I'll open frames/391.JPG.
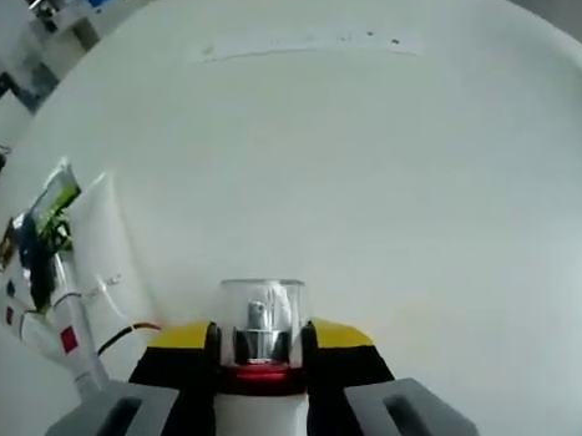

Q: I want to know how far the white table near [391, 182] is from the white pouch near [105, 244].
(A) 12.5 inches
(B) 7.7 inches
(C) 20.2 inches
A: B
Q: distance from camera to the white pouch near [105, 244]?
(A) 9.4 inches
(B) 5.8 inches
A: B
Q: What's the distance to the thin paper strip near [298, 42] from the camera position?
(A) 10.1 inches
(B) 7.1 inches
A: A
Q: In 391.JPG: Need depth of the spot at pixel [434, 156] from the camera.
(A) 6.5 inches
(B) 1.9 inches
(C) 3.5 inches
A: A
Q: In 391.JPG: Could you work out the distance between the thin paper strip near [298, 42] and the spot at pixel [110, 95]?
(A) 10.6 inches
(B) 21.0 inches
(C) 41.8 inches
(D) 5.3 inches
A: A
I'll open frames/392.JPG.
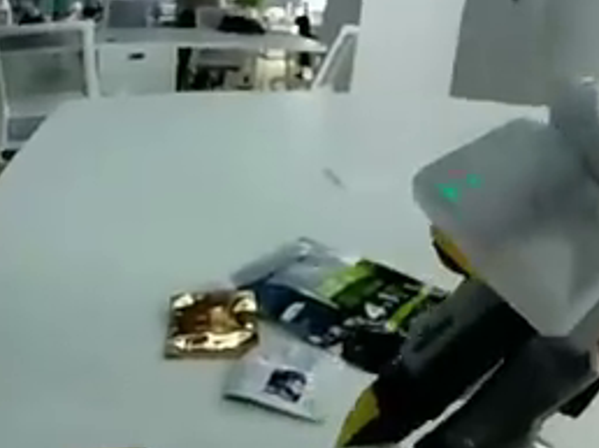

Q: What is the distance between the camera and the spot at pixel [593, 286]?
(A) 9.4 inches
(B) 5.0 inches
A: B
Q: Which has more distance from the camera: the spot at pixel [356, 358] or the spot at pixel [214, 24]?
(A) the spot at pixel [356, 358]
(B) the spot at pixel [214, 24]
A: B
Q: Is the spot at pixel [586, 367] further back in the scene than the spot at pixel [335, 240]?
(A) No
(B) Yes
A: A
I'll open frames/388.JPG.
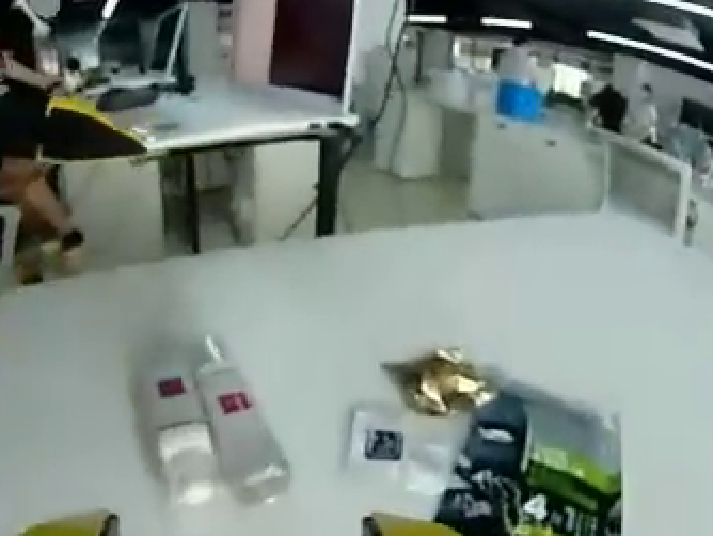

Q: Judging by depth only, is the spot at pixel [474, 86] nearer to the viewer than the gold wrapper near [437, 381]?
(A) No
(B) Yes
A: A
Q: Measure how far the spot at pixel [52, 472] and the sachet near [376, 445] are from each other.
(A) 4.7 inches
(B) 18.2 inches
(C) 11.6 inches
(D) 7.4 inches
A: D
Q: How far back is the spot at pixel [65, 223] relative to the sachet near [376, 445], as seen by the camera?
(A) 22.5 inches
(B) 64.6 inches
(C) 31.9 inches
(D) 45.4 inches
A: D
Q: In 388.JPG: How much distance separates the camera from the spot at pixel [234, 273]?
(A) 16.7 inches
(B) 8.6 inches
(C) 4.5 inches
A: A
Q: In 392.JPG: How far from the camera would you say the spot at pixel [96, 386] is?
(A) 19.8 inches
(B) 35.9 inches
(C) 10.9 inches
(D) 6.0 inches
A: C
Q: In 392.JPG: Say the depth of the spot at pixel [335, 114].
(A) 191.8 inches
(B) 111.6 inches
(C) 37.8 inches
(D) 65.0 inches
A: C
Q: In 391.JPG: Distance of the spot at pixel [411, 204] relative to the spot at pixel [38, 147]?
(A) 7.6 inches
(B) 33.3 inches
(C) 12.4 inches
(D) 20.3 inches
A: D
